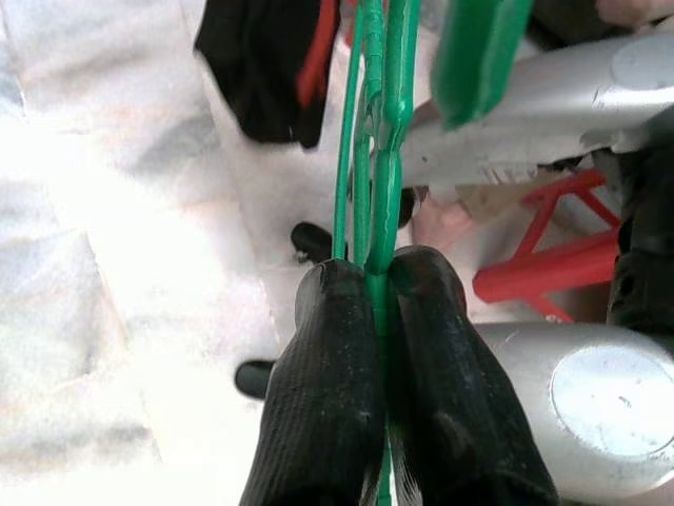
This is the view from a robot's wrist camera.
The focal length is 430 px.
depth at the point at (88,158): 30 inches
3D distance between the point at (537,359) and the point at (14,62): 39 inches
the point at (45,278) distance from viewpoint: 28 inches
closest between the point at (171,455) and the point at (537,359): The point at (537,359)
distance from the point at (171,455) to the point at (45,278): 14 inches
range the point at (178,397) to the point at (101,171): 17 inches
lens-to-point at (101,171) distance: 30 inches
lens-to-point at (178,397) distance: 28 inches
